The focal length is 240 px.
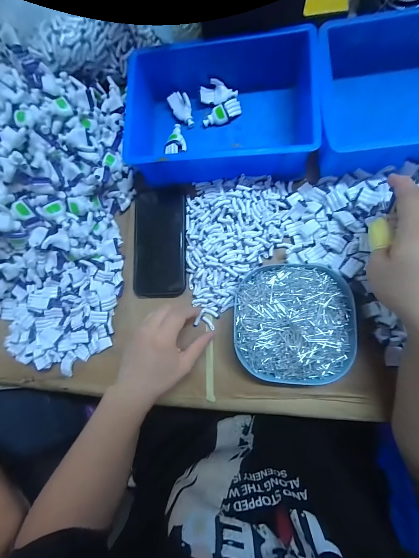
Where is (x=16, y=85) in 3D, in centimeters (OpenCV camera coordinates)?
(-25.1, -25.2, 31.8)

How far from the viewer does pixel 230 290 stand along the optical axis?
1.102ft

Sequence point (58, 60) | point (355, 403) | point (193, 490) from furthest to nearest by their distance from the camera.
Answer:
point (58, 60) → point (355, 403) → point (193, 490)

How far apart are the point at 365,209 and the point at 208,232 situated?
0.203 metres

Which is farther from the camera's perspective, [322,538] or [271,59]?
[271,59]

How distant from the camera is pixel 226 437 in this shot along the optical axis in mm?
344

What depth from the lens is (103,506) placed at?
248mm

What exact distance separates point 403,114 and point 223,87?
0.265 m

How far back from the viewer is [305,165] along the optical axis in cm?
34.8

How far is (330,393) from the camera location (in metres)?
0.313

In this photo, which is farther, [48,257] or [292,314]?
[48,257]

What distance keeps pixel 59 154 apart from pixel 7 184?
81 millimetres

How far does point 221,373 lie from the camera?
334 millimetres

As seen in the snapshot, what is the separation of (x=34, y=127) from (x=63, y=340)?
293 mm

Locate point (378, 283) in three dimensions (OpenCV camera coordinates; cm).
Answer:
(16.4, 0.4, 23.7)

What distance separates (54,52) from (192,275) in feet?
1.174

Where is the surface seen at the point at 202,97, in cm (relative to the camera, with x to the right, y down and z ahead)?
(-1.0, -28.4, 38.3)

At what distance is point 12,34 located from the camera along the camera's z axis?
31.5cm

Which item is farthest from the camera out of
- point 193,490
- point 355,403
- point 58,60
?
point 58,60

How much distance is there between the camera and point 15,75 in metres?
0.313

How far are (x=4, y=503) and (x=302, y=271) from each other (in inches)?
17.73

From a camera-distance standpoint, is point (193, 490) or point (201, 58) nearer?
point (193, 490)

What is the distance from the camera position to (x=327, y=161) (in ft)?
1.151
